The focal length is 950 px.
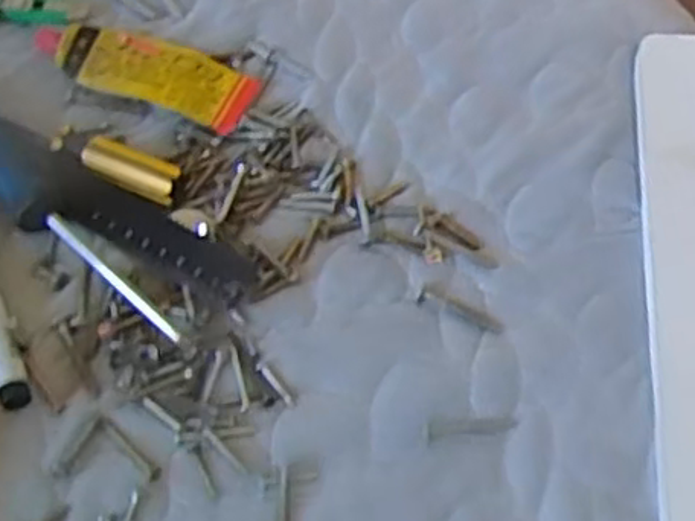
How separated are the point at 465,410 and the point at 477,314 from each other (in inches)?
1.76

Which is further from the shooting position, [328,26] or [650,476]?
[328,26]

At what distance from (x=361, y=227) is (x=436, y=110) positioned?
0.08 meters

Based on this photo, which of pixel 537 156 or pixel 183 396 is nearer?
pixel 183 396

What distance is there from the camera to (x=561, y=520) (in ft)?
1.26

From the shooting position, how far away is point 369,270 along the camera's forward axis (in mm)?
439

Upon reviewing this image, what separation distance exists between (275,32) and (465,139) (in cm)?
11.6

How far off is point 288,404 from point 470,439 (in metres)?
0.08

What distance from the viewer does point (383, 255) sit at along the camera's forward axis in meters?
0.44

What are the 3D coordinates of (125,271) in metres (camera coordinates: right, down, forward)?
(-0.102, 0.005, 0.432)

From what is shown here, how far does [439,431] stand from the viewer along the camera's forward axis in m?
0.40

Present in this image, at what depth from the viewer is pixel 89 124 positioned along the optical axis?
0.47m

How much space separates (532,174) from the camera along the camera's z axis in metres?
0.46

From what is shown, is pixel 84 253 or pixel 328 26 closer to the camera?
pixel 84 253

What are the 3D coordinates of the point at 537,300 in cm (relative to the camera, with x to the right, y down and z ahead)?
(8.5, 1.8, 43.2)

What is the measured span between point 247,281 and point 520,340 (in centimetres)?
12.4

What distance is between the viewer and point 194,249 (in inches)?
17.02

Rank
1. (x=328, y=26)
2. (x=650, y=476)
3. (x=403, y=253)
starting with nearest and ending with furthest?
(x=650, y=476) → (x=403, y=253) → (x=328, y=26)

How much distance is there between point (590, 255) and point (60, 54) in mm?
277

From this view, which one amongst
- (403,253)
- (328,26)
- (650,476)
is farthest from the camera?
(328,26)

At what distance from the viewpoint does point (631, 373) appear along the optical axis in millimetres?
413

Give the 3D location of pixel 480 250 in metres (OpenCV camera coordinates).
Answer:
(0.062, -0.005, 0.445)

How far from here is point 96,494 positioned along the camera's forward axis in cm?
38.3
